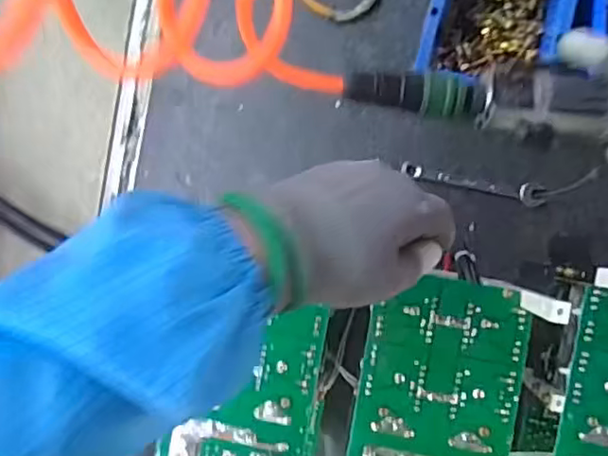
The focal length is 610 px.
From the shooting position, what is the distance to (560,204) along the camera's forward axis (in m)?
0.556

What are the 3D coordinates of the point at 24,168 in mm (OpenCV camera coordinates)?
(-292, -62, 638)

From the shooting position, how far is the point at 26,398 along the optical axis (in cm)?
22.7

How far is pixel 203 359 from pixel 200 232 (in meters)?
0.053

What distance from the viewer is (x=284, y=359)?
1.482 ft

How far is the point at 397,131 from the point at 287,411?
0.276 meters

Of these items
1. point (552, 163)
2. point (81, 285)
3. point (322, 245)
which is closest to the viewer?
point (81, 285)

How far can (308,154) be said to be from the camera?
0.581 meters

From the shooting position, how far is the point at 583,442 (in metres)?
0.419

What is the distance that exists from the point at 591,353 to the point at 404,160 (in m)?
0.239

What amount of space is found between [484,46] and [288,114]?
0.615ft

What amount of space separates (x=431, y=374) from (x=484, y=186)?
204mm

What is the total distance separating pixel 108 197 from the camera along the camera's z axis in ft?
2.049

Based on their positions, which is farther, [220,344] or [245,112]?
[245,112]

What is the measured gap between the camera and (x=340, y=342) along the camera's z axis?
547 mm

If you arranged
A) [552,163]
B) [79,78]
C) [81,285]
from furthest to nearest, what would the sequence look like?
[79,78]
[552,163]
[81,285]

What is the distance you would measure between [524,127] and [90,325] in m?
0.275

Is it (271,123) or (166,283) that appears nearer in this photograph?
(166,283)

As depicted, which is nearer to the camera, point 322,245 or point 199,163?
point 322,245

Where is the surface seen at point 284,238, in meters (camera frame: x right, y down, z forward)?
(-0.009, 0.005, 0.273)

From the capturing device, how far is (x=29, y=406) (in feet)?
0.744

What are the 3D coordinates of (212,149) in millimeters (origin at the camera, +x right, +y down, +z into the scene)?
(-91, -77, 602)

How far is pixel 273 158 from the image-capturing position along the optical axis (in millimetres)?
589
